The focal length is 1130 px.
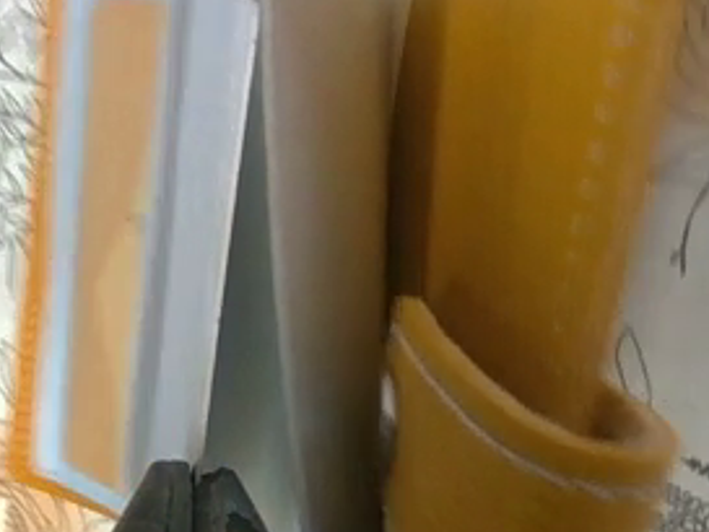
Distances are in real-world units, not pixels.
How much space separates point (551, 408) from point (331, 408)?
0.092ft

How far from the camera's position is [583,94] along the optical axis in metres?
0.120

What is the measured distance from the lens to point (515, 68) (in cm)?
12.7

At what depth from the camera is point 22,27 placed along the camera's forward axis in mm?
216

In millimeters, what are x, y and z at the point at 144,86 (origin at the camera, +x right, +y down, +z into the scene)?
(-29, -24, 152)

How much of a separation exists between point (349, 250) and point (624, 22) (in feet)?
0.134

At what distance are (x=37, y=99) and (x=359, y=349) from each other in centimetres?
10.8

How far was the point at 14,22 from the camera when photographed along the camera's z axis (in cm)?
21.7

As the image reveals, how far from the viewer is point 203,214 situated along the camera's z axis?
0.145 m

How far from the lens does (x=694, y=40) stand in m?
0.163

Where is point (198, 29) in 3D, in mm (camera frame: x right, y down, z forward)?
(-20, -30, 144)

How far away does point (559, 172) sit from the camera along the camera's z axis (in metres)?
0.122

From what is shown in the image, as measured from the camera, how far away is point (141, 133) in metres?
0.154

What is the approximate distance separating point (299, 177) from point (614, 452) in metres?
0.048

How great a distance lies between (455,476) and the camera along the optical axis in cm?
12.2

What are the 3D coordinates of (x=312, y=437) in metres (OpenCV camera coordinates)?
(-0.005, 0.021, 0.135)
